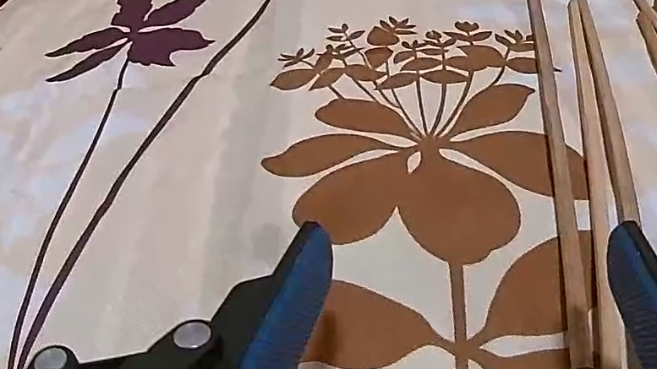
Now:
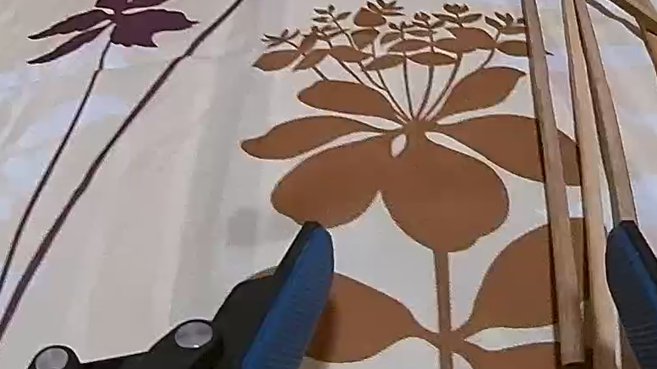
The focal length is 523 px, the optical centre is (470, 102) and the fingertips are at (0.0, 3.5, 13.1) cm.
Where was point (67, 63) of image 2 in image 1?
[85, 82]
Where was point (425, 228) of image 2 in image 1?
[441, 242]
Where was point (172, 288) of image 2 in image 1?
[199, 303]
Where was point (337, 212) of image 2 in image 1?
[356, 227]
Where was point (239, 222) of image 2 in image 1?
[262, 238]
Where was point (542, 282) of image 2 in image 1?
[552, 292]
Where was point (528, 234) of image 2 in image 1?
[538, 246]
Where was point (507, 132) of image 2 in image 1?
[518, 149]
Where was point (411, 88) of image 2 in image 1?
[424, 106]
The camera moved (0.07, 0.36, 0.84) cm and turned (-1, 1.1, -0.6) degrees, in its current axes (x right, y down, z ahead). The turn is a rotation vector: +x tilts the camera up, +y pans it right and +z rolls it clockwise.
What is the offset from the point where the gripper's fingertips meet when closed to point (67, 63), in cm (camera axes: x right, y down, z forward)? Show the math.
Match in image 1: (85, 82)
Lens distortion: too large to triangulate
Estimated depth ≈ 23.0 cm
Right of the camera ≈ -22.8 cm
Down from the camera ≈ -2.2 cm
Offset = (right, down, depth) - fingertips = (-22.8, -2.2, 23.0) - (0.0, 3.5, 13.1) = (-22.8, -5.7, 9.9) cm
If I closed now, would that point be between the fingertips? no
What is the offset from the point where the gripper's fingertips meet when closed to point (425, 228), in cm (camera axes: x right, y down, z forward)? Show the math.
Match in image 1: (441, 242)
Lens distortion: small
Corrected for the turn = (441, 242) rotated by (1, -1.1, 0.6) degrees = (430, 232)
Parallax in x = 430 - 425 = 5 px, too small to triangulate
Estimated depth ≈ 16.5 cm
Right of the camera = (x - centre x) * depth / focal length = (425 - 470) * 16.5 / 523 = -1.4 cm
Down from the camera = (y - centre y) * depth / focal length = (228 - 102) * 16.5 / 523 = 4.0 cm
Offset = (right, down, depth) - fingertips = (-1.4, 4.0, 16.5) - (0.0, 3.5, 13.1) = (-1.4, 0.5, 3.4) cm
If I closed now, would that point be between the fingertips? no
